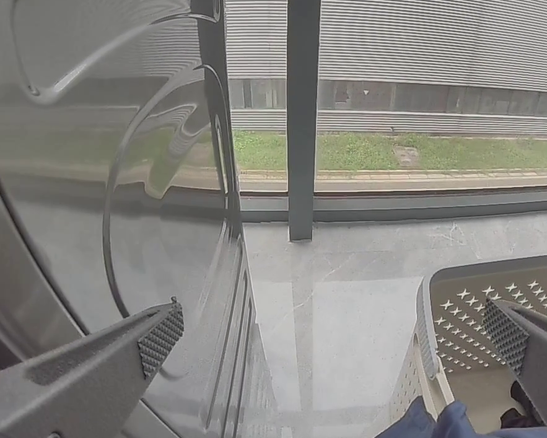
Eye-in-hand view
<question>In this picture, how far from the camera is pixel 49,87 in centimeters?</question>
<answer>about 11.5cm</answer>
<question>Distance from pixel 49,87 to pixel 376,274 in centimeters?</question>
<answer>about 82.0cm</answer>
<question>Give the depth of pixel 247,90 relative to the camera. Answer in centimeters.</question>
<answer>about 80.0cm</answer>
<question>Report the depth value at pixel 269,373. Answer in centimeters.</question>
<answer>about 64.8cm</answer>
